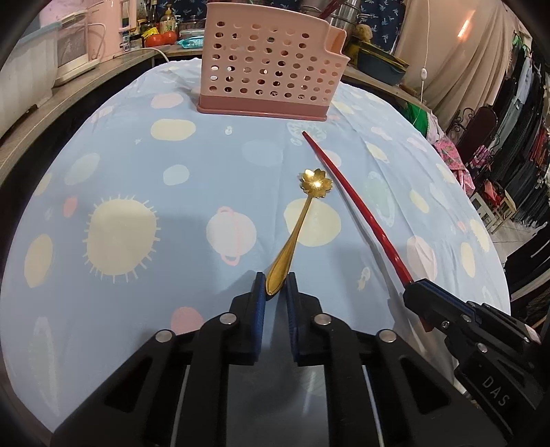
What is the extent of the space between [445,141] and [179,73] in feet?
4.03

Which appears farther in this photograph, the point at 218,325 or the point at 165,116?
the point at 165,116

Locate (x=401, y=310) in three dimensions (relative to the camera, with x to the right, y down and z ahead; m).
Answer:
(0.095, 0.066, 0.129)

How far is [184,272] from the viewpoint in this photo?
11.9 centimetres

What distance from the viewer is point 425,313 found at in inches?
3.93

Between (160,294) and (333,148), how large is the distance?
0.23 meters

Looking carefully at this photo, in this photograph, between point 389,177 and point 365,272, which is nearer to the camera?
point 365,272

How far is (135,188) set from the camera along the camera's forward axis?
14.5cm

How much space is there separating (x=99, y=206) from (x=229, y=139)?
142 millimetres

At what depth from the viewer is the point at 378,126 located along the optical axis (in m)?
0.33

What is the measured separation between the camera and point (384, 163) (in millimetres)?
242

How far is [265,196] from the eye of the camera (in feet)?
0.55

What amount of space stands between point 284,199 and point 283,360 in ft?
0.38

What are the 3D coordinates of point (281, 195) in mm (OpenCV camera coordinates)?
(4, -23, 172)

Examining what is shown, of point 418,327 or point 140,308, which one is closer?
point 140,308

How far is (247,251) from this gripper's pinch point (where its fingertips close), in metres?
0.03

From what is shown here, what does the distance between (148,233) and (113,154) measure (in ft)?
0.38

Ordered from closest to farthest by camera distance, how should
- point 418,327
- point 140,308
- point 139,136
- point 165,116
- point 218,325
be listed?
1. point 218,325
2. point 140,308
3. point 418,327
4. point 139,136
5. point 165,116

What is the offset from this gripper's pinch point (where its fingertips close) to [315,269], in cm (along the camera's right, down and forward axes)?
(2.7, -0.4, 0.8)

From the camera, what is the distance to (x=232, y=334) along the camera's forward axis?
0.07 m

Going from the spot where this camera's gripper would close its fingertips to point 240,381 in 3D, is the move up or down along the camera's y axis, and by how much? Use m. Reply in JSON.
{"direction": "down", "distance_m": 0.050}

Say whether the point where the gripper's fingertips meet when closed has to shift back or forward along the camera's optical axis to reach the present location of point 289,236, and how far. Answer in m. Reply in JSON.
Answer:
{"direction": "forward", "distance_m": 0.019}

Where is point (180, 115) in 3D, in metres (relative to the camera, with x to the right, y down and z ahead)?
(-0.118, -0.134, 0.219)

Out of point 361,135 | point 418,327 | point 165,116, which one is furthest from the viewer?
point 361,135

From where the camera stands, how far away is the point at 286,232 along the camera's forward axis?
0.496ft

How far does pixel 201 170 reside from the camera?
170 mm

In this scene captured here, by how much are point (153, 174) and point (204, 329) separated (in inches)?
5.67
